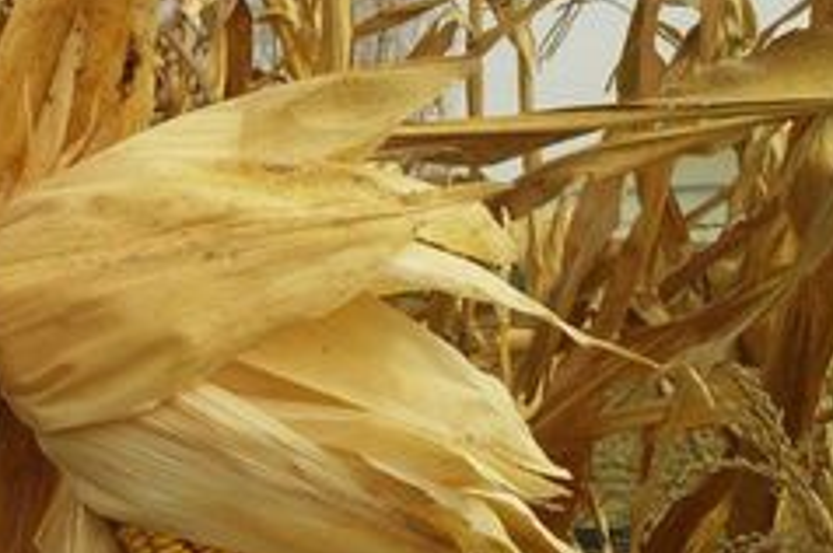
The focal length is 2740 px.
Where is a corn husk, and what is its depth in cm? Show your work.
Location: (267, 337)
Opposite edges: (22, 197), (540, 498)
Size in the image = √((540 − 22)² + (498 − 197)²) = 599 px
Physical size ≈ 19.4 cm
Depth = focal length × physical size ÷ size in the image = 2740 × 19.4 ÷ 599 = 88.7 cm
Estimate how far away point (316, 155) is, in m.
0.92
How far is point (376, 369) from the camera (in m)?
0.92
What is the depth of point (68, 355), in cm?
86.4
